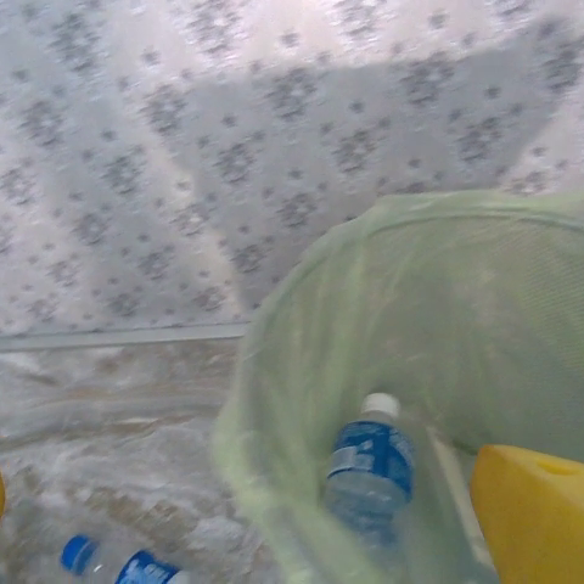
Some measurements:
Looking down the gripper's axis, the fingertips are behind the bin at column 426, row 304 by 24.1 cm.
To be in line with the bin at column 426, row 304, the fingertips should slide 14.2 cm right.
The straight-line distance between the gripper tips and the blue-labelled bottle at column 368, row 469 is 28.7 cm.
